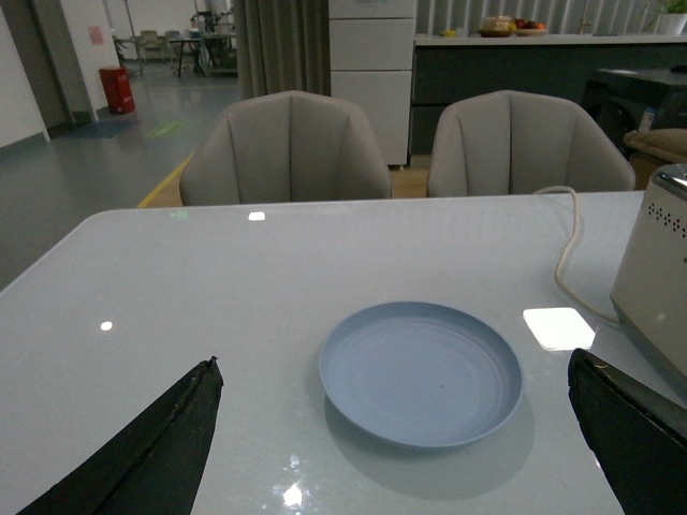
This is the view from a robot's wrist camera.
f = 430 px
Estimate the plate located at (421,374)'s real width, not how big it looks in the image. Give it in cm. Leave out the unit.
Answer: 19.2
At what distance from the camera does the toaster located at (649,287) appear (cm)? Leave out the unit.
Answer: 44.5
